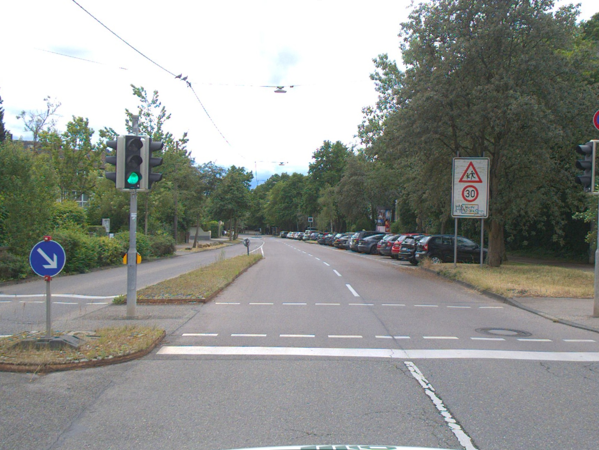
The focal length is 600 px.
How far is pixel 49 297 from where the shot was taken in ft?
44.6

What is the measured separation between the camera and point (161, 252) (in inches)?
1304

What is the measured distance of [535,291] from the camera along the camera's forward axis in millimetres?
13766

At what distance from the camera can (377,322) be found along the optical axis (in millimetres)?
10075

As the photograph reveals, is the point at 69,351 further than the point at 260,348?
No

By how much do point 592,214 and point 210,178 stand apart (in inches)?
1371

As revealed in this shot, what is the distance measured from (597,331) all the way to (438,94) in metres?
11.9

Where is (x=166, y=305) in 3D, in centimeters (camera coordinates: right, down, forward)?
(-269, 155, 1230)

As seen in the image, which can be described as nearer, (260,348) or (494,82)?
(260,348)

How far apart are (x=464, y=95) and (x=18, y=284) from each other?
14568 mm

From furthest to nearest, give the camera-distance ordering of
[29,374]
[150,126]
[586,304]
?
[150,126], [586,304], [29,374]

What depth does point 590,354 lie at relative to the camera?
25.2 ft

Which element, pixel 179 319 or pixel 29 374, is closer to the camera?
pixel 29 374

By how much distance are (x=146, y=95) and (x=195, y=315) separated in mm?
22772

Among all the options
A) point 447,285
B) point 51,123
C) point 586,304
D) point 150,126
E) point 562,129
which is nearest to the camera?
point 586,304

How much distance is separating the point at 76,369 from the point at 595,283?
14.5 metres

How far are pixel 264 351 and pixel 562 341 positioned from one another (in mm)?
4411

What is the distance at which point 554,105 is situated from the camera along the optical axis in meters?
18.8

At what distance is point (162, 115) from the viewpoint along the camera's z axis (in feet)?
105

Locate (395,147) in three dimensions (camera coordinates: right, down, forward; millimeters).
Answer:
(3547, -2707, 22239)

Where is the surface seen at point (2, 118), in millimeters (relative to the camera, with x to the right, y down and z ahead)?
(-28596, -9737, 58939)

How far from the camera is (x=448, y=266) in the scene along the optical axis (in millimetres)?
21401

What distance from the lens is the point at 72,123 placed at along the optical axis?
47532 mm
